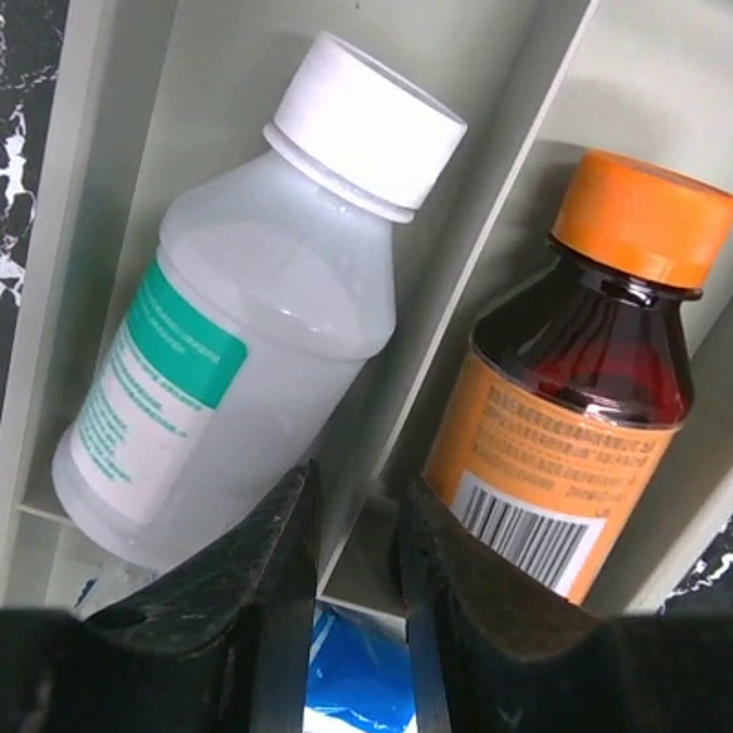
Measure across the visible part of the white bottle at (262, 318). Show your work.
Real size ~ 4.1 cm
Edges: (157, 242), (350, 382)
Size in pixels = sqrt((350 - 157)**2 + (382 - 242)**2) = 238 px
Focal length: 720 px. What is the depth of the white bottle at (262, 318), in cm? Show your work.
Depth = focal length * real size / size in pixels = 720 * 4.1 / 238 = 12.4 cm
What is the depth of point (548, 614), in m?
0.076
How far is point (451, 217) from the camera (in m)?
0.151
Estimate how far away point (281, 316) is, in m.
0.116
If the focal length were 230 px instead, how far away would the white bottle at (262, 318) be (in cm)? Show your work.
Depth = focal length * real size / size in pixels = 230 * 4.1 / 238 = 4.0 cm
